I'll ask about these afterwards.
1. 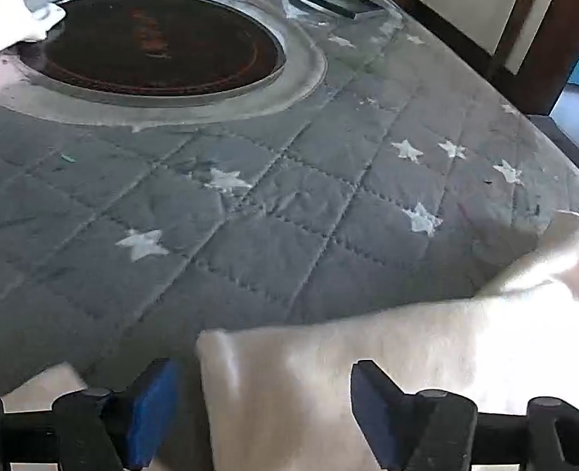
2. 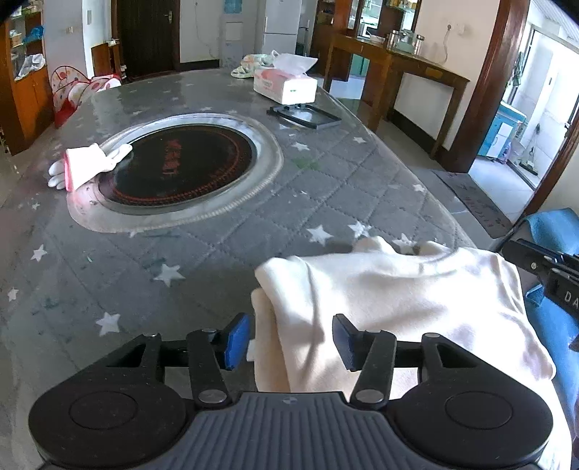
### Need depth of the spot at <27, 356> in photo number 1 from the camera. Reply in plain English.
Its depth is about 0.188 m.

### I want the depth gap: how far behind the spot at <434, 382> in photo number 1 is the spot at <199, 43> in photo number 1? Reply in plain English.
0.220 m more distance.

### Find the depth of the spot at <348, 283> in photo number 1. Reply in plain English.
Estimated at 0.261 m.

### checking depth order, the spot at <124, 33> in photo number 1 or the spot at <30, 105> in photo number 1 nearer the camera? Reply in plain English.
The spot at <30, 105> in photo number 1 is in front.

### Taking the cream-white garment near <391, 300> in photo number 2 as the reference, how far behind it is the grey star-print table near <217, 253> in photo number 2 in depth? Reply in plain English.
By about 0.042 m.

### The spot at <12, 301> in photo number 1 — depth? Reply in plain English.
Somewhere near 0.204 m.

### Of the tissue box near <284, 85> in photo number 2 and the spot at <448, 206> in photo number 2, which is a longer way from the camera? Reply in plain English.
The spot at <448, 206> in photo number 2, by depth.

